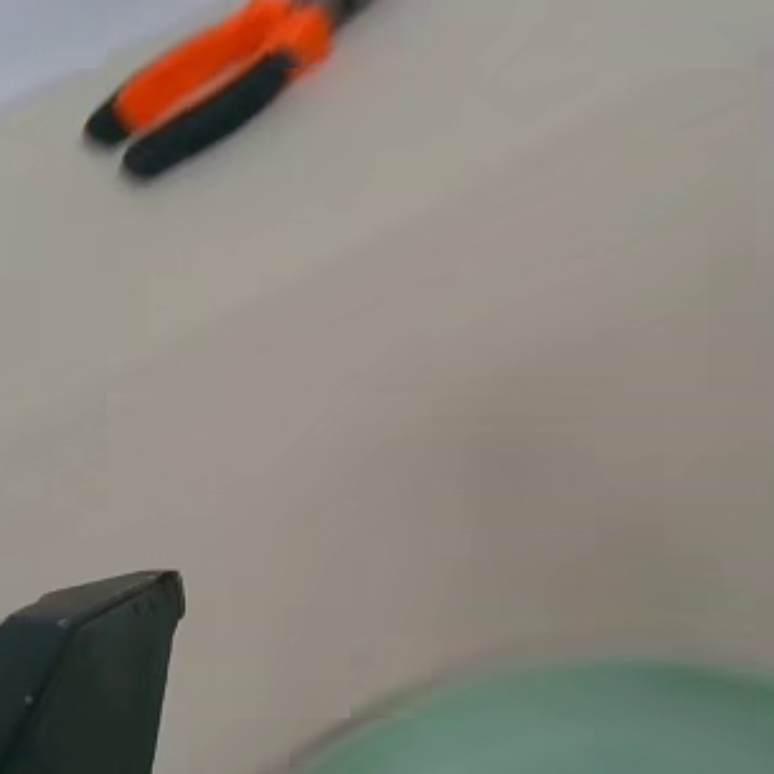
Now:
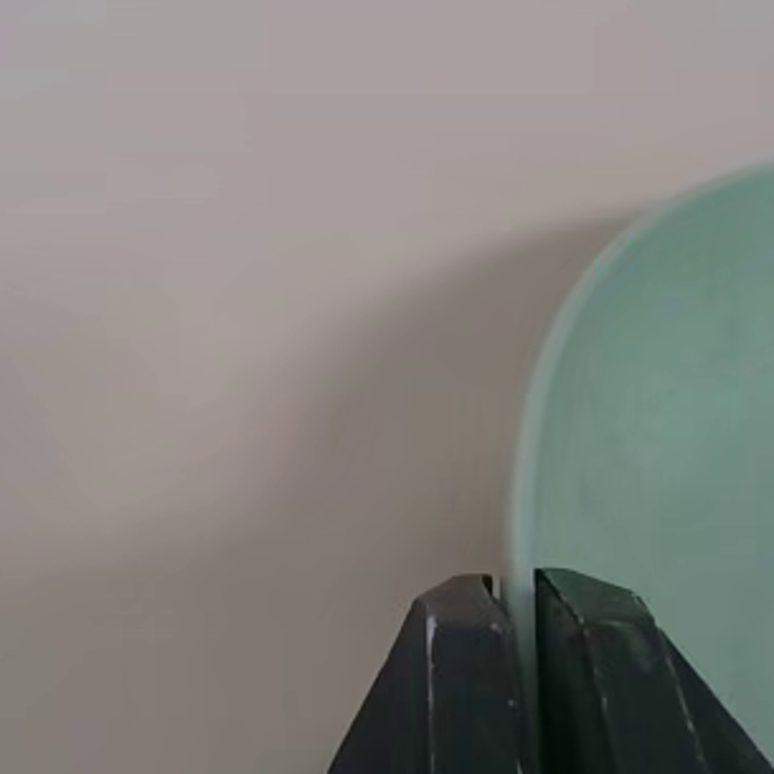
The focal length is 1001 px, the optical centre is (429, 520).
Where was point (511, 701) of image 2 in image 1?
on the gripper
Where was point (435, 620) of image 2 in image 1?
on the gripper
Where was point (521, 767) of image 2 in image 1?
on the gripper
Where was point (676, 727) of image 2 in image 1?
on the gripper
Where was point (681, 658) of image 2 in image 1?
on the gripper
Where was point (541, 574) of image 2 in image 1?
on the gripper
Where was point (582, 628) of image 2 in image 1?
on the gripper
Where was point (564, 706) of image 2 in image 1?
on the gripper
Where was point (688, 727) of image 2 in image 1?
on the gripper
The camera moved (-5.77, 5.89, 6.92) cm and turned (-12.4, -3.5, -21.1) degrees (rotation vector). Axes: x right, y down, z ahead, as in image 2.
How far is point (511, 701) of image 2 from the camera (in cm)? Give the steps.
Same point in image 1: it moves with the camera, so can't triangulate
Estimated depth ≈ 7.4 cm
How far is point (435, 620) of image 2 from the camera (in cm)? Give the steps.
Same point in image 1: it moves with the camera, so can't triangulate
Estimated depth ≈ 8.2 cm
